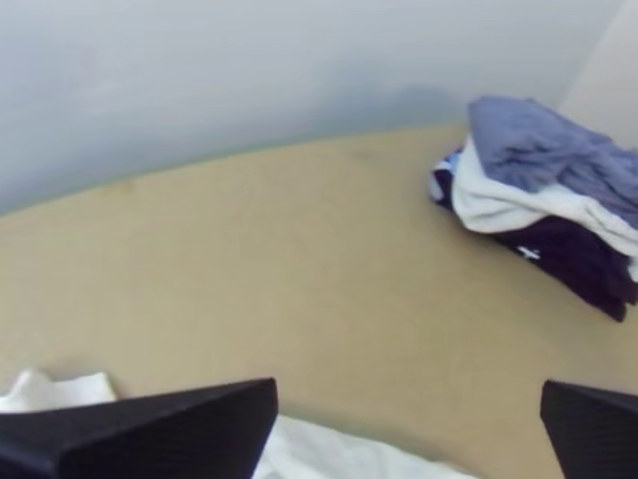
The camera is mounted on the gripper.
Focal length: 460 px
Estimate depth: the spot at pixel x=390, y=329. Approx. 42.6 cm.
From the camera's point of view, which is nearer: the spot at pixel x=361, y=218 or the spot at pixel x=96, y=284? The spot at pixel x=96, y=284.
What's the depth of the spot at pixel x=56, y=65 in this frame? Approx. 38.5 cm.
What's the 3D distance the spot at pixel x=348, y=193 to the spot at pixel x=96, y=284? Approx. 29.8 cm.
